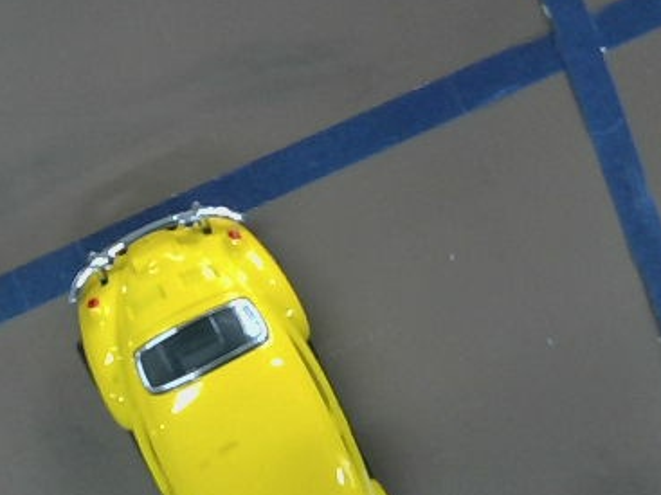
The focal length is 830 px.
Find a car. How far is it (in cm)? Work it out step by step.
Pixel: (197, 353)
Opposite edges: (158, 485), (335, 397)
Apparent size = √((335 − 158)² + (485 − 397)²) = 198 px
Actual size ≈ 4.0 cm
Distance = focal length × actual size ÷ apparent size = 830 × 4.0 ÷ 198 = 16.8 cm
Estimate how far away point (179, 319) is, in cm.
16.5
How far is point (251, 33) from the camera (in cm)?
18.6
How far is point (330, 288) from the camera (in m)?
0.195
